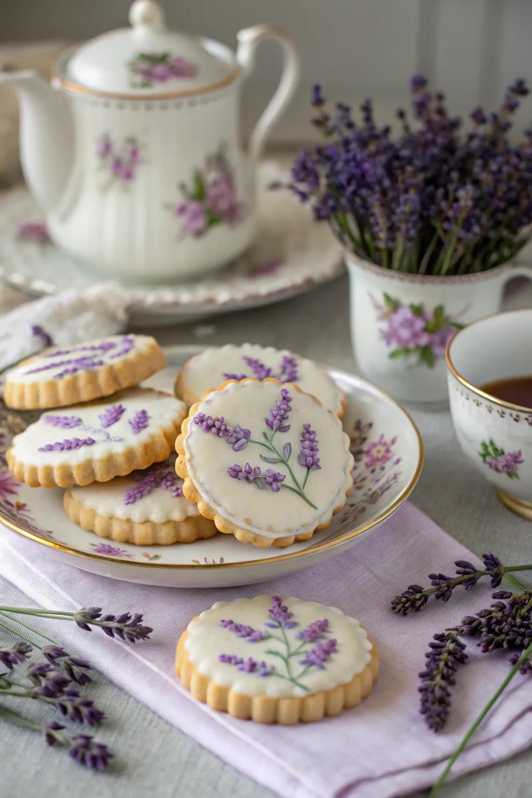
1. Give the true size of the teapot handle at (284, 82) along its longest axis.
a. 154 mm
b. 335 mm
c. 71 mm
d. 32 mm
c
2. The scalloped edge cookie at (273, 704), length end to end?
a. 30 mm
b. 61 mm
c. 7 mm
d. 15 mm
b
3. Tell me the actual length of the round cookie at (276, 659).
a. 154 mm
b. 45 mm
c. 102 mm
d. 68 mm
d
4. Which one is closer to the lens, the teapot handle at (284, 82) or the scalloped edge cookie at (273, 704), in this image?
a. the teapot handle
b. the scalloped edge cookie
b
